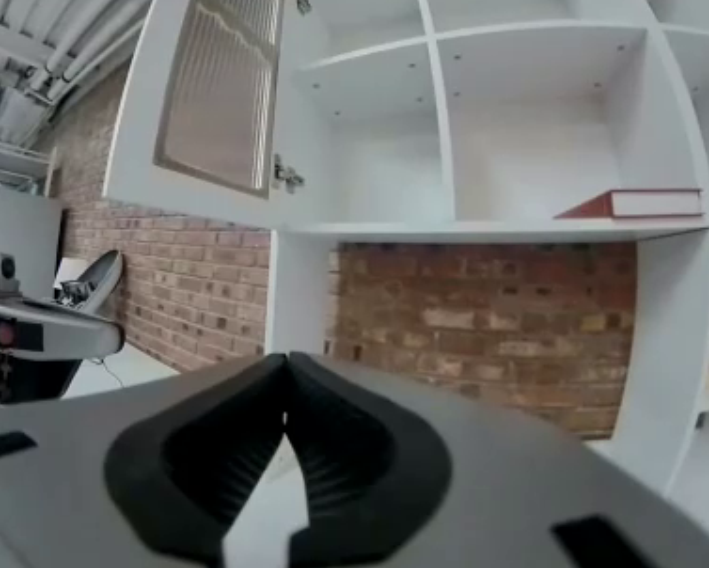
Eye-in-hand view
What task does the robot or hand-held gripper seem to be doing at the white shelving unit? It seems to be working at the cabinet, perhaps to handle the red item on the shelf or move the door.
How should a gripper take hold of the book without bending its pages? Grip it firmly across both covers and keep it closed while lifting it.
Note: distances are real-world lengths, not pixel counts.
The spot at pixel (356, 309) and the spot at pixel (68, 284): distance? 50.1 inches.
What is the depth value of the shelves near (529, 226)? 14.3 inches.
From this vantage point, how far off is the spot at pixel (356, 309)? 29.9 inches.
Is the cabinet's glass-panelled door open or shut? Open
